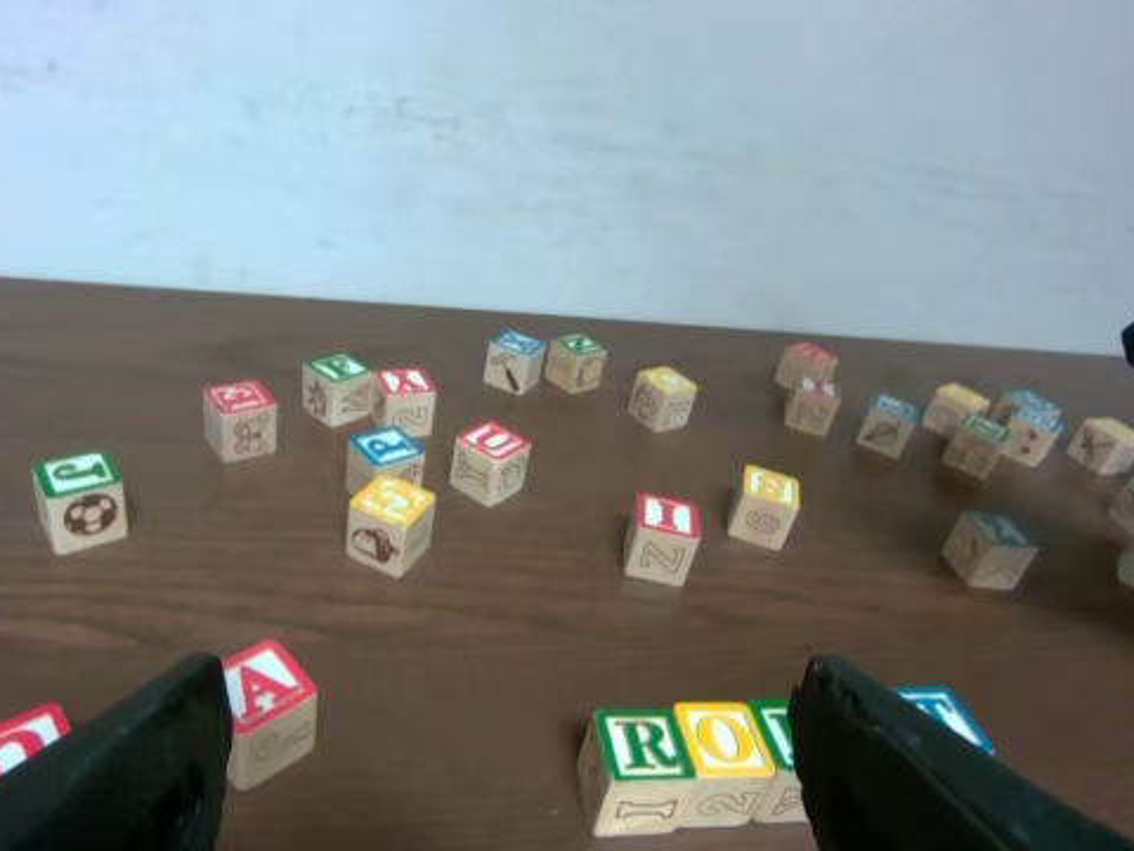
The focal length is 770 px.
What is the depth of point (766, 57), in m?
0.578
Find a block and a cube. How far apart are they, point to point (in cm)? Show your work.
Block: at (79, 483), depth ~ 32.4 cm
Cube: at (393, 509), depth ~ 34.4 cm
Gap in the image plane ~ 13.1 cm
Depth gap = 34.4 - 32.4 = 2.0 cm
Straight-line distance = sqrt(gap in the image plane**2 + depth gap**2) = sqrt(13.1**2 + 2.0**2) = 13.3 cm
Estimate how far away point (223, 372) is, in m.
0.484
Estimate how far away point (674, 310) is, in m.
0.679
